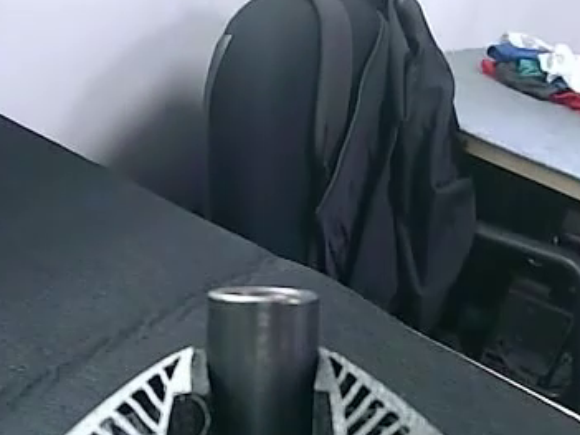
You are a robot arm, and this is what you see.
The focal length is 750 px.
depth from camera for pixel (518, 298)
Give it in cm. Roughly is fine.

116 cm

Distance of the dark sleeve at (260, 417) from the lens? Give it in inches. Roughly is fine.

5 in

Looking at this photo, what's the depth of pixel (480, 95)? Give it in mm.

1185 mm

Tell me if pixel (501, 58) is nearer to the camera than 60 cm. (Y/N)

N

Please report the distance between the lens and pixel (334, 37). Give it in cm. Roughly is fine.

71 cm

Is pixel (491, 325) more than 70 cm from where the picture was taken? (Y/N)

Y

